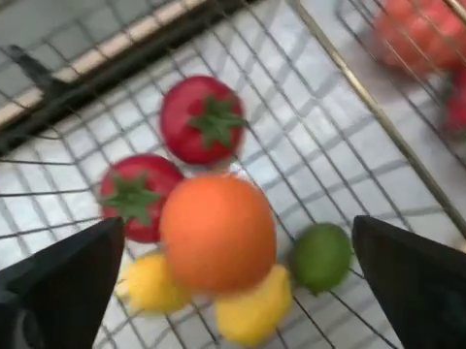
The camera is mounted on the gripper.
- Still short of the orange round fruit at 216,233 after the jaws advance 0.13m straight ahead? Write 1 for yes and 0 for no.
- 0
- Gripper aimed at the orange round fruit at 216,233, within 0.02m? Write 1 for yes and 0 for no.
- 0
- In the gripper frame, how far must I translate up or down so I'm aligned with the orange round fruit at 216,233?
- 0.034m down
